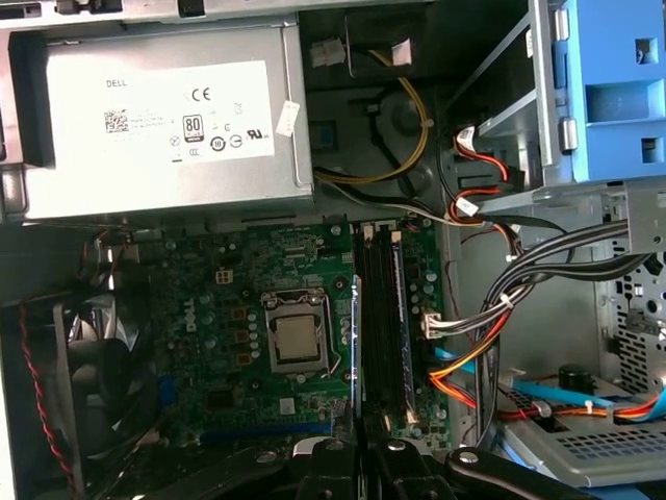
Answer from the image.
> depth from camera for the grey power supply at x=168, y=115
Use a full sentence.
Relative to the camera, the grey power supply at x=168, y=115 sits at a depth of 18.4 centimeters.
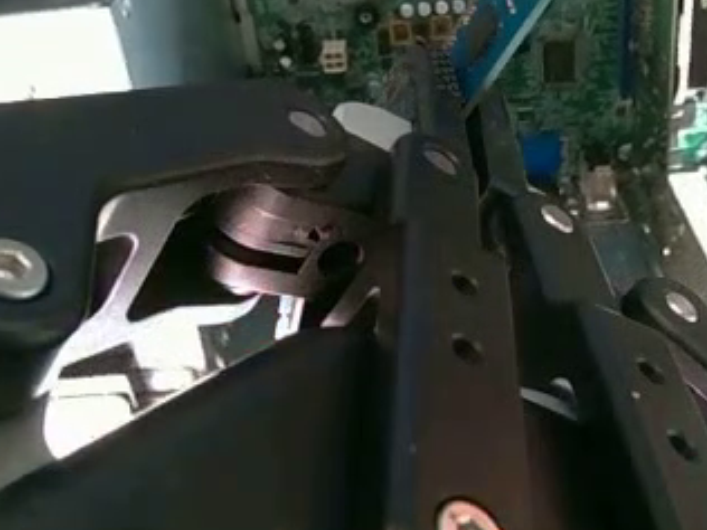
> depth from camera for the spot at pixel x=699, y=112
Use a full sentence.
Relative to the camera, the spot at pixel x=699, y=112 sits at a depth of 39.7 centimeters.
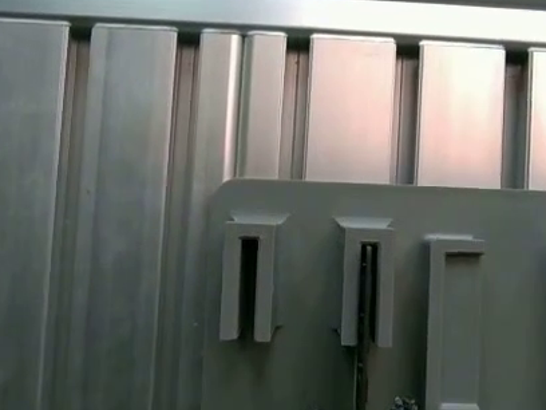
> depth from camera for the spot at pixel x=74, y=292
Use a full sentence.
Relative to the camera, the spot at pixel x=74, y=292 sits at a depth of 19.2 centimeters.
